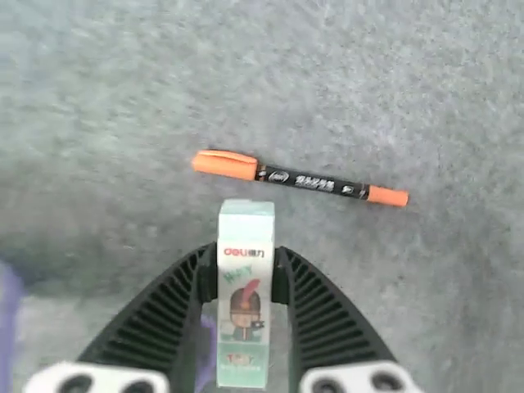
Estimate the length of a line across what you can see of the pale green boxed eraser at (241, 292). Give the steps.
Physical span ≈ 1.8 cm
Opposite edges: (218, 292), (270, 294)
Apparent span = √((270 - 218)² + (294 - 292)²) = 52 px
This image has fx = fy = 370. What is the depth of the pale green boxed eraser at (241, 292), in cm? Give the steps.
Distance from the camera = focal length × physical span / apparent span = 370 × 1.8 / 52 = 12.8 cm
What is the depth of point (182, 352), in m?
0.088
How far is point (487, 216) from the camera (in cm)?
24.0
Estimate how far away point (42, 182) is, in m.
0.252
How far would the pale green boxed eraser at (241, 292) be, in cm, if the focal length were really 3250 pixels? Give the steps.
Distance from the camera = focal length × physical span / apparent span = 3250 × 1.8 / 52 = 112.5 cm
